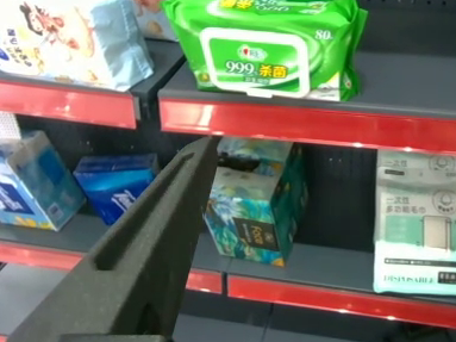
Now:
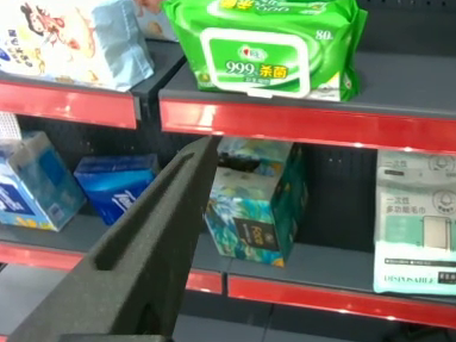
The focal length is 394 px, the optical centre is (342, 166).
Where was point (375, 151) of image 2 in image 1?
[375, 151]
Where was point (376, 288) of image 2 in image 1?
[376, 288]
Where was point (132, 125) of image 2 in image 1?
[132, 125]
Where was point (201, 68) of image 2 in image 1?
[201, 68]
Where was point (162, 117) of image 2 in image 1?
[162, 117]
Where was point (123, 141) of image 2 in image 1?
[122, 140]
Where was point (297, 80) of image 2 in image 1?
[296, 80]
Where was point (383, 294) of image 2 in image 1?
[384, 294]
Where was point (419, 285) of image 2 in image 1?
[419, 285]
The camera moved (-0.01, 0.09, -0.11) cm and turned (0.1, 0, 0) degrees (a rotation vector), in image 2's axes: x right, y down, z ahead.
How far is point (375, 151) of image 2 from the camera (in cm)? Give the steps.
Same point in image 1: (375, 151)
Lens distortion: small
Without the rotation = (375, 151) rotated by (-0.1, 0, 0) degrees = (375, 152)
Parallax in y = 152 - 151 = 1 px, too small to triangulate
Depth by eye ≈ 79.5 cm
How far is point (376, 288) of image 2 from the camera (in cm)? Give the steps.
Same point in image 1: (376, 288)
Lens distortion: small
Without the rotation = (376, 288) rotated by (-0.1, 0, 0) degrees = (376, 289)
Parallax in y = 289 - 288 = 1 px, too small to triangulate
Depth by eye ≈ 67.1 cm
